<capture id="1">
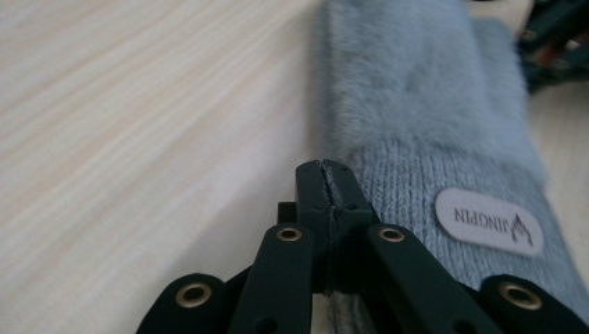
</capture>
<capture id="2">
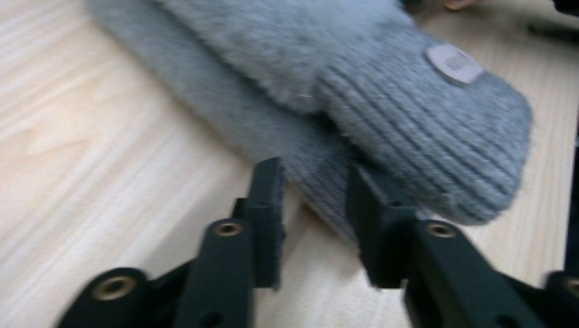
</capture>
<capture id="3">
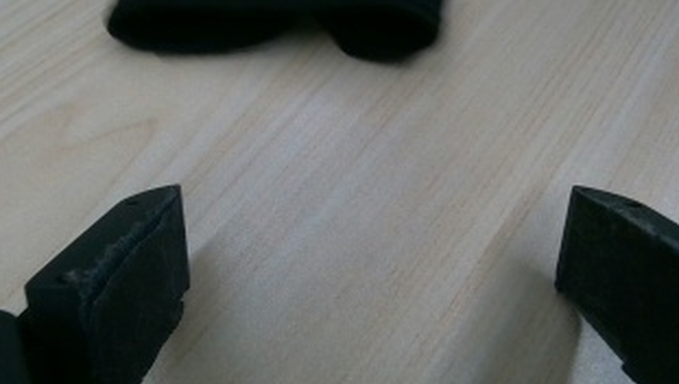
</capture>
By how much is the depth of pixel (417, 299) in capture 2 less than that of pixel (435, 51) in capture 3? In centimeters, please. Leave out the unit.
6.7

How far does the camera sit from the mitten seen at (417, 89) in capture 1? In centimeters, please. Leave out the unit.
16.2

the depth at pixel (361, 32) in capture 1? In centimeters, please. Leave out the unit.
17.9

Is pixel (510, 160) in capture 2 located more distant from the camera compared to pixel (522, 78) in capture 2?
No.

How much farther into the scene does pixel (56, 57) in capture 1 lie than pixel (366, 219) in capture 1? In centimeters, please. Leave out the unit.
9.9

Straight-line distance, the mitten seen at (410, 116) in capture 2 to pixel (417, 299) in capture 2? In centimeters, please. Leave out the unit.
5.9

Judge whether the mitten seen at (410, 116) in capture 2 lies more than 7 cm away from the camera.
Yes.

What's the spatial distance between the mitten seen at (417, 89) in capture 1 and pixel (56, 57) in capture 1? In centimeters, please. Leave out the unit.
21.3

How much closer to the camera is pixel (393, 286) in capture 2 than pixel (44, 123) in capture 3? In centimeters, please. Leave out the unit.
4.3

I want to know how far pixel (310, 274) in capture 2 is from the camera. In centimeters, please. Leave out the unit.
13.5

